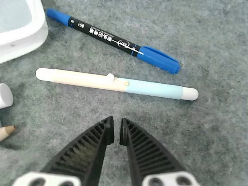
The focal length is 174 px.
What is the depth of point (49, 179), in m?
0.071
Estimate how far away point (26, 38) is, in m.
0.151
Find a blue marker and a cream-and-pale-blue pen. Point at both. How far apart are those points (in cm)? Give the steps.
Blue marker: at (112, 40), depth ≈ 16.8 cm
Cream-and-pale-blue pen: at (116, 83), depth ≈ 15.2 cm
Difference in the image plane ≈ 4.2 cm
Depth difference = 16.8 − 15.2 = 1.6 cm
Straight-line distance = √(difference in the image plane² + depth difference²) = √(4.2² + 1.6²) = 4.5 cm
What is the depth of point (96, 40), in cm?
17.5
